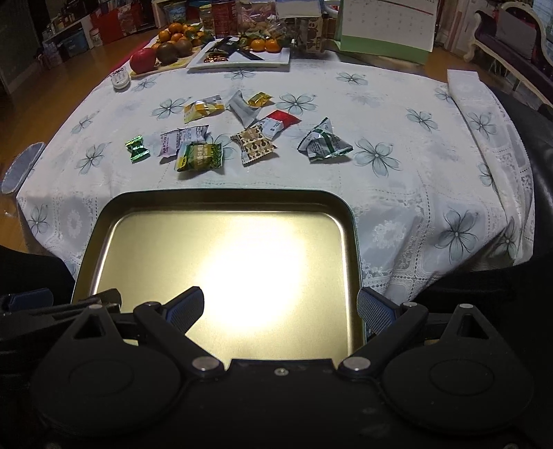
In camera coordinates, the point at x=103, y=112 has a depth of 45cm.
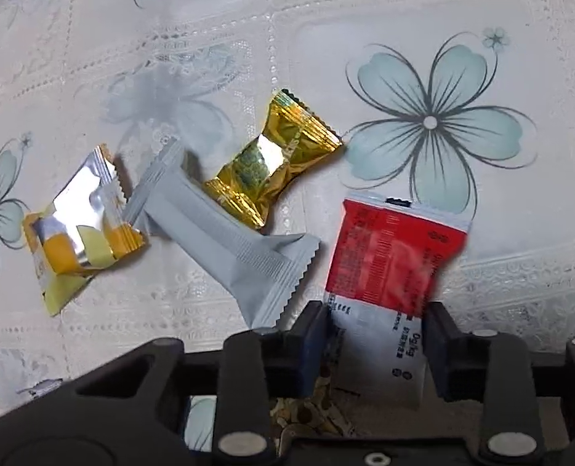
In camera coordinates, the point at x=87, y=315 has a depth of 20cm.
